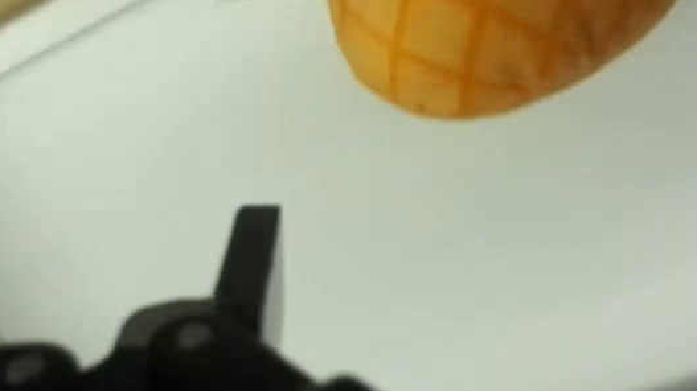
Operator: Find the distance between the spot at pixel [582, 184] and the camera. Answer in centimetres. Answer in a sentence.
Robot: It's about 34.4 cm away.
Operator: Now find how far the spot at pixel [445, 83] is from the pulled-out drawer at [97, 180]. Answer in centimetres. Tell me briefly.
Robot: roughly 17.1 cm
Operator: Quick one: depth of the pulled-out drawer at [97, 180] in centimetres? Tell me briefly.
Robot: Roughly 36.7 cm from the viewpoint.
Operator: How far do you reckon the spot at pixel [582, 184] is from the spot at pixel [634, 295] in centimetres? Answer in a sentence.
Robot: My estimate is 5.1 cm.
